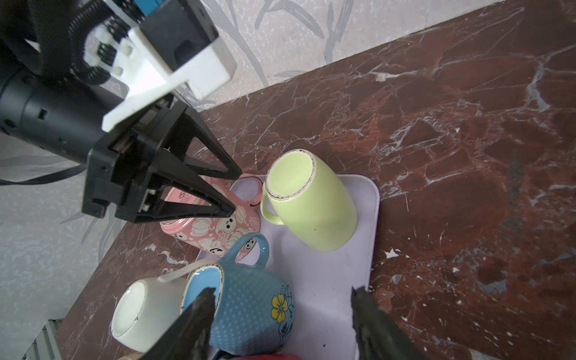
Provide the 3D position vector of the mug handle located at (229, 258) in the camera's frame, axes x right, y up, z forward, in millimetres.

(-53, -74, 210)

